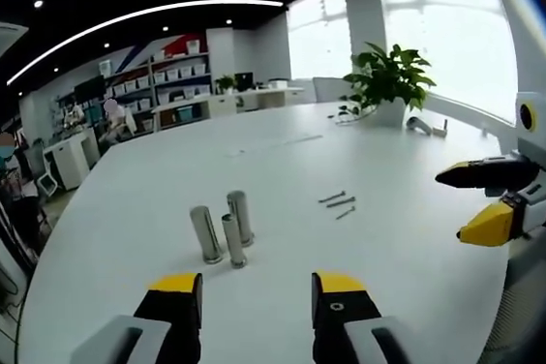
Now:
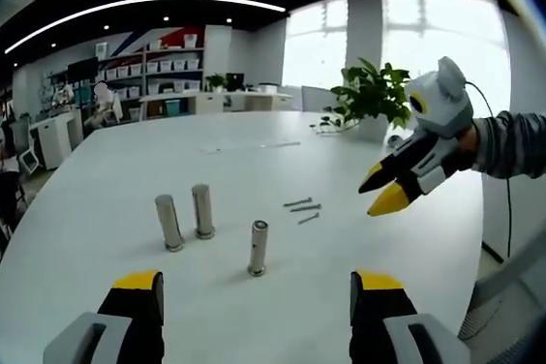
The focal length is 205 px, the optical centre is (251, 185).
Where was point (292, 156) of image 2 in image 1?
[317, 150]
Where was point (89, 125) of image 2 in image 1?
[104, 142]
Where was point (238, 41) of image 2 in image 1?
[241, 41]
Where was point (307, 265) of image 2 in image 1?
[351, 261]
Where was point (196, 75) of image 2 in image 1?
[204, 79]
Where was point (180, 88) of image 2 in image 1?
[190, 94]
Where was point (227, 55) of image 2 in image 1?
[232, 56]
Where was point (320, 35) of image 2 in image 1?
[322, 24]
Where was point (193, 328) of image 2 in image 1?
[244, 340]
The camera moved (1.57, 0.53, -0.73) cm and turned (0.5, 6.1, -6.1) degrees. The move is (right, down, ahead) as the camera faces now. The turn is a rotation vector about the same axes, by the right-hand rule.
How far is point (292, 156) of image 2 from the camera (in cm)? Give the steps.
Match in image 1: (317, 150)
Lens distortion: small
With the camera's turn undone = (317, 150) rotated by (-0.5, -6.1, 6.1) degrees = (297, 159)
Parallax in x = 297 − 292 = 5 px, too small to triangulate
Depth ≈ 51.1 cm
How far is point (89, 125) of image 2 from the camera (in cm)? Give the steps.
Match in image 1: (104, 142)
Lens distortion: too large to triangulate
Depth ≈ 281.7 cm
